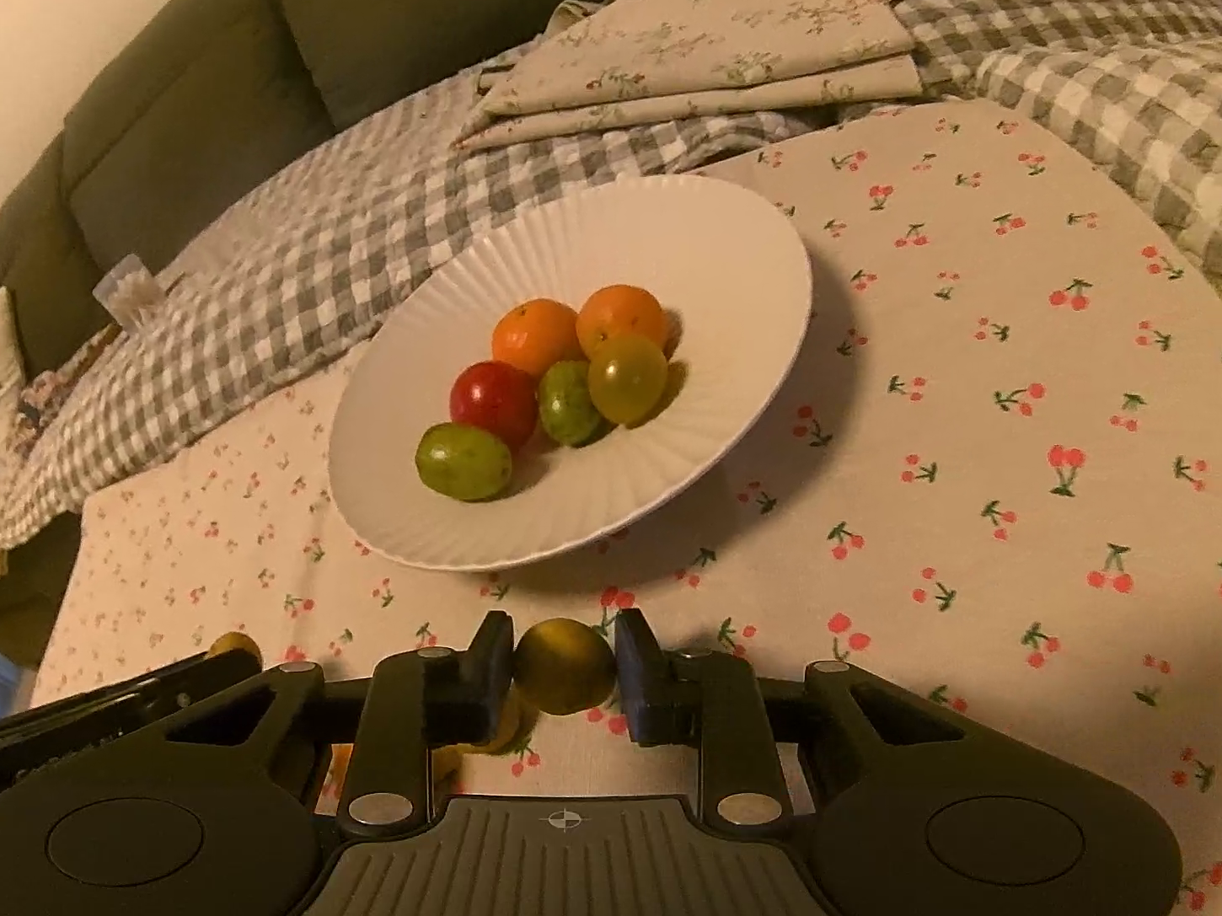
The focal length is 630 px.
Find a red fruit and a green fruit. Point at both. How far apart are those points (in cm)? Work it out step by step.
Red fruit: pixel (492, 395), depth: about 24.0 cm
Green fruit: pixel (460, 459), depth: about 22.0 cm
Offset across the image: about 2.7 cm
Depth offset = 24.0 - 22.0 = 2.0 cm
Distance = sqrt(offset across the image^2 + depth offset^2) = sqrt(2.7^2 + 2.0^2) = 3.4 cm
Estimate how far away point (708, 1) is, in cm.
37.4
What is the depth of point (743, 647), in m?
0.174
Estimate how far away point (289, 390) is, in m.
0.418
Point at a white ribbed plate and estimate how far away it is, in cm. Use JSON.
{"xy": [713, 250], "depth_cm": 24.9}
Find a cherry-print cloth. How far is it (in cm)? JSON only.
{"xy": [984, 494], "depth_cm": 16.0}
